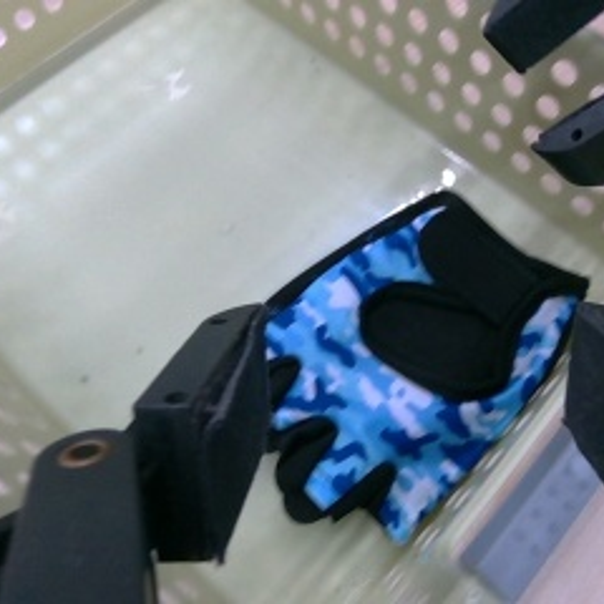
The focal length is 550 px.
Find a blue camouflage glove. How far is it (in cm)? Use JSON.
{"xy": [416, 328], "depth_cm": 19.1}
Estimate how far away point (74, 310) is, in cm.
21.4
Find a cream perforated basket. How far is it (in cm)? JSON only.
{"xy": [119, 157], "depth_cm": 24.1}
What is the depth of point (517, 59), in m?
0.162
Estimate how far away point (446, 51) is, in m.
0.206
